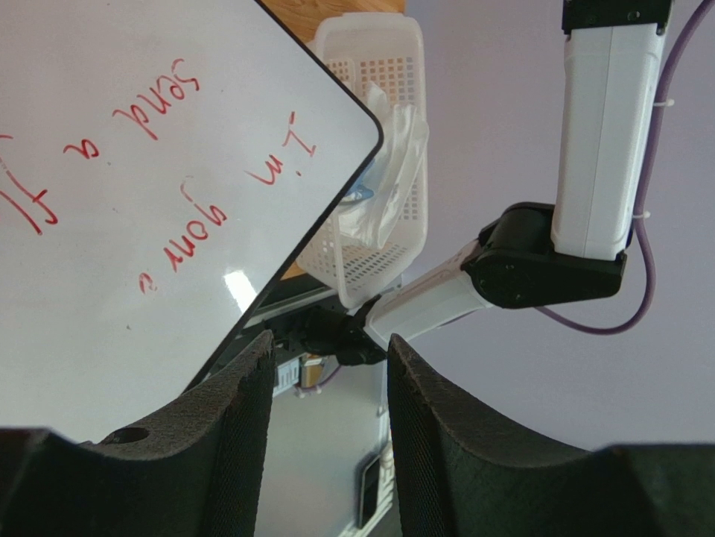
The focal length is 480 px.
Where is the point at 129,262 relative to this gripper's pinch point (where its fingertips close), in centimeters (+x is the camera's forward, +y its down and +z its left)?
(14.8, -2.4, 13.5)

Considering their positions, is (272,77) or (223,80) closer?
(223,80)

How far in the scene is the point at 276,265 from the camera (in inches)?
13.83

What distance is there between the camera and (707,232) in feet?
2.378

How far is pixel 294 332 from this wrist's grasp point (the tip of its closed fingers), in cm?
57.0

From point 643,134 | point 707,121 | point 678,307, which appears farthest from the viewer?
point 678,307

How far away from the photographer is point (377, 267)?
73.3cm

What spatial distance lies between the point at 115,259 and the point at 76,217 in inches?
1.37

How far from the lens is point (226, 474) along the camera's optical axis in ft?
0.243

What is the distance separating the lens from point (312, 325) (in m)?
0.722

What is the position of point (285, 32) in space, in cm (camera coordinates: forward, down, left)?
(42.2, -20.7, 6.4)

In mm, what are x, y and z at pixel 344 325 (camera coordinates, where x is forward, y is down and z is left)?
(698, 82, 20)

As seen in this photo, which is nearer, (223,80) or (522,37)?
(223,80)

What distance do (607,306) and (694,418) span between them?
211mm

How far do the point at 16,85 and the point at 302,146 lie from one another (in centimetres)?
20.0

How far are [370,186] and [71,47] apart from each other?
384 mm

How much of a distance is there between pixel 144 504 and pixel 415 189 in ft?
2.513

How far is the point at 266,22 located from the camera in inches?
16.23

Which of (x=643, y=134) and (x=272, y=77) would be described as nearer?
(x=643, y=134)

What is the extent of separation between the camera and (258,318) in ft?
2.081

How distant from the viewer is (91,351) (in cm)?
27.2

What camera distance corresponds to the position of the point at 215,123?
0.358 meters

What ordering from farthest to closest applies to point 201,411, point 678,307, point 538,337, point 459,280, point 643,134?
point 538,337
point 678,307
point 459,280
point 643,134
point 201,411

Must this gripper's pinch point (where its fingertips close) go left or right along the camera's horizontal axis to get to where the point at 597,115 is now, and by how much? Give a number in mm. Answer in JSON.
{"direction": "right", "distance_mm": 176}

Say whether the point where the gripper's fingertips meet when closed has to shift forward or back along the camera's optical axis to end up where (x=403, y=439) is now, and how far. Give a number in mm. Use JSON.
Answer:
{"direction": "back", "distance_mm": 46}

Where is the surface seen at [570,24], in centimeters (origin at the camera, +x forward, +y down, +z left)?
(31.7, -15.6, -13.7)

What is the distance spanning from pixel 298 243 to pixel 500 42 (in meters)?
0.654
